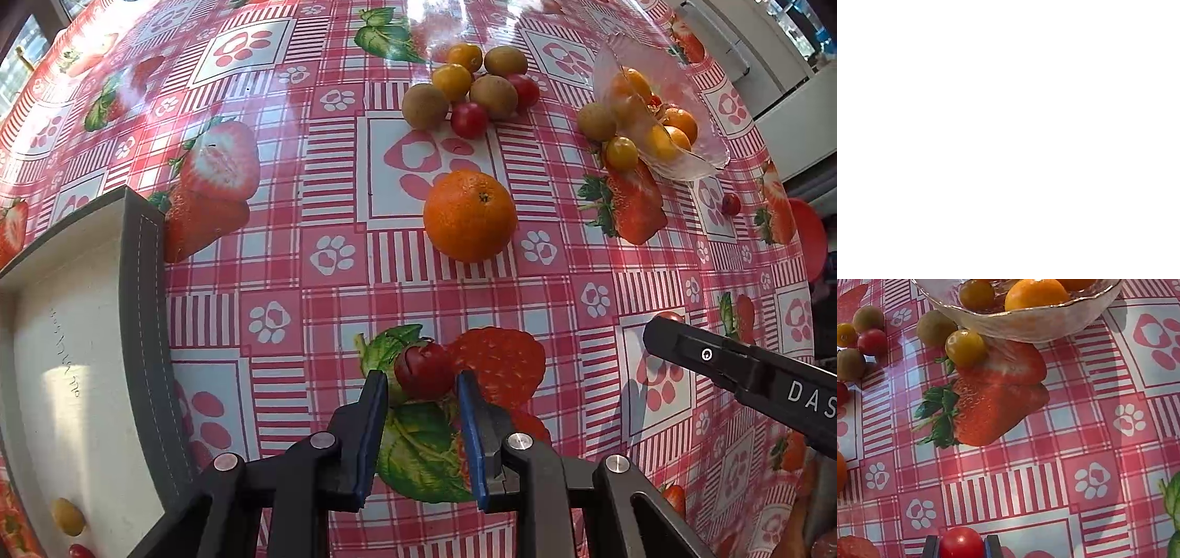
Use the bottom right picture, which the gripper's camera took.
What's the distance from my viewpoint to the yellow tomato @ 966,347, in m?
0.149 m

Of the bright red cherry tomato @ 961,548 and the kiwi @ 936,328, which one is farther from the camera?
The kiwi

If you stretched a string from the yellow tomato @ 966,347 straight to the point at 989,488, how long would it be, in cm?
8.1 cm

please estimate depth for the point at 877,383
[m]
0.174 m

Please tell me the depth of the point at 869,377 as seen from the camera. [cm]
17.8 cm

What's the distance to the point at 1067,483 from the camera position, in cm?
13.3 cm

